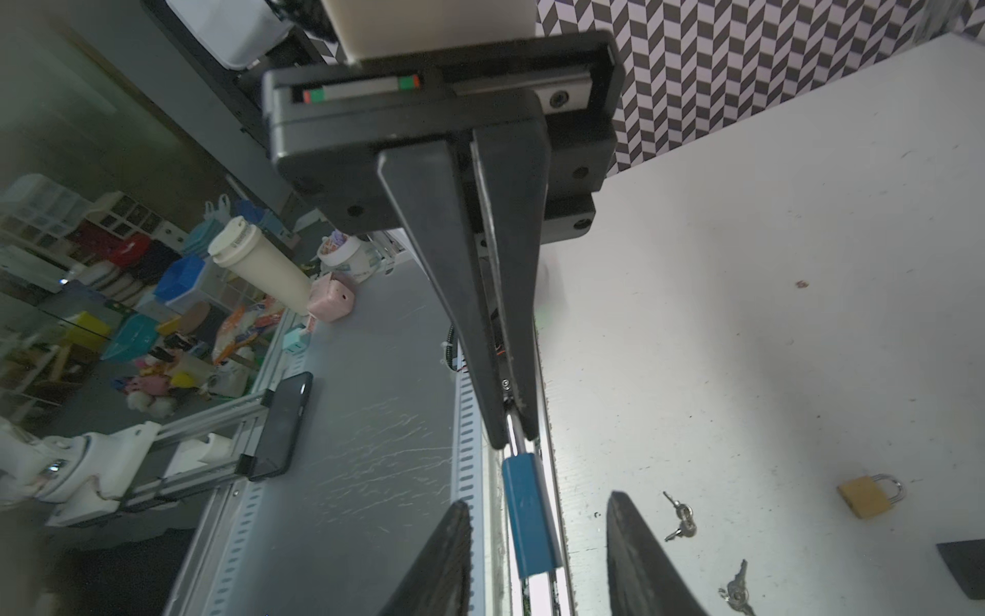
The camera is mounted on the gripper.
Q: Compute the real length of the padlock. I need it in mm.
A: 50
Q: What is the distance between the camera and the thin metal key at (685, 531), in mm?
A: 318
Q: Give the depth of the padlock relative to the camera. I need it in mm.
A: 284
